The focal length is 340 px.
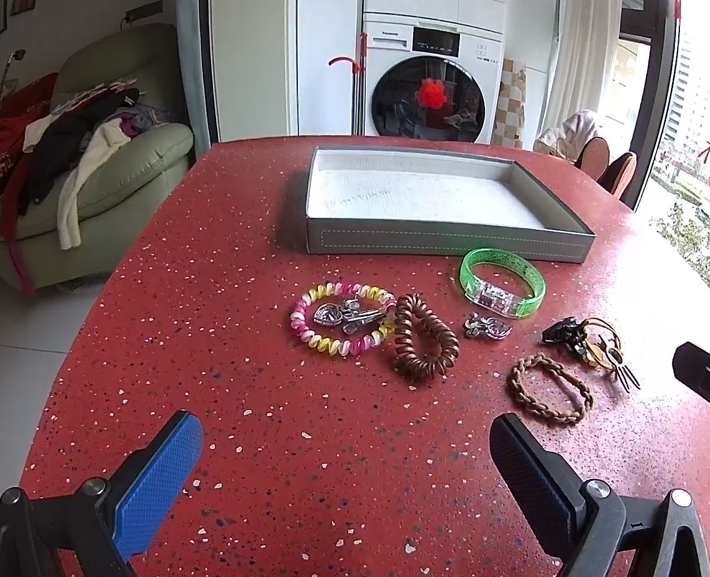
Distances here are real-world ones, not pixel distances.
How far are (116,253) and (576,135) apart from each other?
64.21 inches

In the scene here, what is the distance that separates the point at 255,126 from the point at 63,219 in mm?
716

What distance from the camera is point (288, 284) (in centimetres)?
26.0

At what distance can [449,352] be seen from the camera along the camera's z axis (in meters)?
0.194

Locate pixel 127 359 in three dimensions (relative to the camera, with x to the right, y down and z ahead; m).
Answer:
(-0.159, 0.047, 0.198)

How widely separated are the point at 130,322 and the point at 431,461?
0.234m

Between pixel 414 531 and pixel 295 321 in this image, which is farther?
pixel 295 321

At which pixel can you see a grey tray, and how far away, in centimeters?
(446, 238), 28.5 centimeters

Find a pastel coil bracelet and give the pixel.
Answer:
(341, 319)

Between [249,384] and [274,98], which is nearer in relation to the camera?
[249,384]

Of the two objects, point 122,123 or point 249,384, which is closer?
point 249,384

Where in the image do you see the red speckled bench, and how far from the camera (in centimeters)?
(229, 380), 19.2 centimeters

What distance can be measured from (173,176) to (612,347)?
1.137 meters

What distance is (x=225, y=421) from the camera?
17.0 centimetres

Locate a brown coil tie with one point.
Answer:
(421, 344)

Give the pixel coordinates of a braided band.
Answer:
(549, 389)

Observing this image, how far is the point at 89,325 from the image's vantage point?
0.218 metres

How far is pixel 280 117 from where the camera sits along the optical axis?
3.501 feet

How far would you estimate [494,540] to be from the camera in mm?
121

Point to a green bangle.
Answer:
(499,283)

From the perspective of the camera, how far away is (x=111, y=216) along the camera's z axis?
33.45 inches

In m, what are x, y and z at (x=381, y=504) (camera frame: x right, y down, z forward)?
(0.013, 0.101, 0.139)

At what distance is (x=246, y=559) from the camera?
0.113 metres
